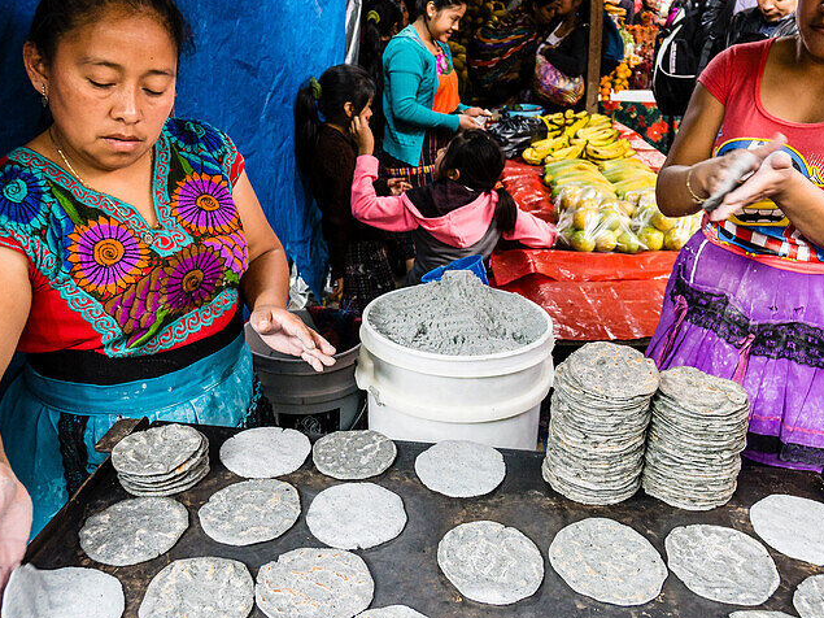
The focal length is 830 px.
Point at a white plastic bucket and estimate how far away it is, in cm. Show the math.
Position in the image: (454, 391)
Edges: (357, 383), (543, 396)
Apparent size = sqrt((543 - 357)**2 + (396 - 383)**2) = 186 px
True size ~ 26.4 cm
Depth = focal length * true size / apparent size = 830 * 26.4 / 186 = 117.8 cm
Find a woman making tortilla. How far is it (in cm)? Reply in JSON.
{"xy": [90, 281], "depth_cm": 103.0}
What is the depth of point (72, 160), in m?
1.042
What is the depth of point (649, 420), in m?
1.023
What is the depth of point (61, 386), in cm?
109.6
